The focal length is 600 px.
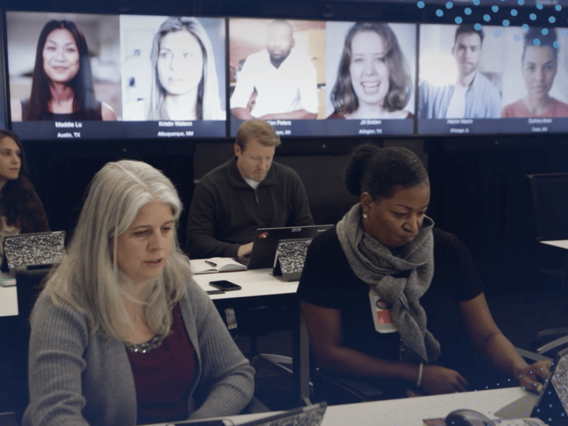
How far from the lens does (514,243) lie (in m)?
5.22

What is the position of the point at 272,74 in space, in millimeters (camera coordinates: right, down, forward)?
(-84, -981, 4246)

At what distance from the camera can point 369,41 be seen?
4382 millimetres

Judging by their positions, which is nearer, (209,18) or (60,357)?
(60,357)

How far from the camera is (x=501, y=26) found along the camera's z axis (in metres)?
4.69

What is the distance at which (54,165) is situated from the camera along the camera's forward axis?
4.07m

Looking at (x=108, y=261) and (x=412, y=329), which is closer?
(x=108, y=261)

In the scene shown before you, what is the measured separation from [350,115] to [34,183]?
7.45 ft

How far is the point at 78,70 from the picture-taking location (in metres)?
3.83

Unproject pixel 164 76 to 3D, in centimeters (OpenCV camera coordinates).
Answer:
(-80, -91, 401)

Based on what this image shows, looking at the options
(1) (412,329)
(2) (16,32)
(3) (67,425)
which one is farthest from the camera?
(2) (16,32)

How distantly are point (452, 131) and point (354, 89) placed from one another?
0.88m

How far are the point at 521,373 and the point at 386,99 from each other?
10.2ft

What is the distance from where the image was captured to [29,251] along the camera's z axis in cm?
260

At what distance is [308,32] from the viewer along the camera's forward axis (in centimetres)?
427

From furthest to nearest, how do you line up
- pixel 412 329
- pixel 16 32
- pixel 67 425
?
pixel 16 32 → pixel 412 329 → pixel 67 425

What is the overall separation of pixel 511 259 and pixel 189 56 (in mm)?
3237

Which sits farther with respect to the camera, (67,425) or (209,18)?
(209,18)

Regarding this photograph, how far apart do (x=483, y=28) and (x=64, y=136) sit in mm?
3215

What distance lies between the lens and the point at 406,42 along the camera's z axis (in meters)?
4.48

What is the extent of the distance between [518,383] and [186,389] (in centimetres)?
95

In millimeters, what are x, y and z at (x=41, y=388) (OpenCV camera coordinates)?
(-503, 364, 1247)

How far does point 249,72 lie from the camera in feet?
13.8
